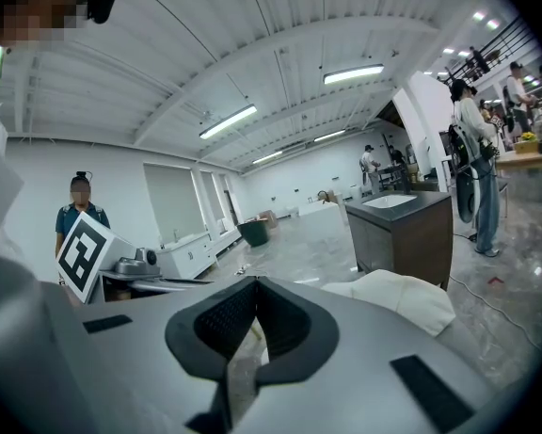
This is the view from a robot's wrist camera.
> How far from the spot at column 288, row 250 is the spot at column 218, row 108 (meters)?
2.983 m.
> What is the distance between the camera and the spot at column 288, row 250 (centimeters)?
270.4 cm.
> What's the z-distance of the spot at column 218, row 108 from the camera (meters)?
2.071 m.
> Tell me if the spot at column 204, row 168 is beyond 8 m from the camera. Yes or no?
No.
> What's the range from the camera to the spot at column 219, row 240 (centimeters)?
385.5 cm.
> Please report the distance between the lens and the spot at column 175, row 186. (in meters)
2.860 m.
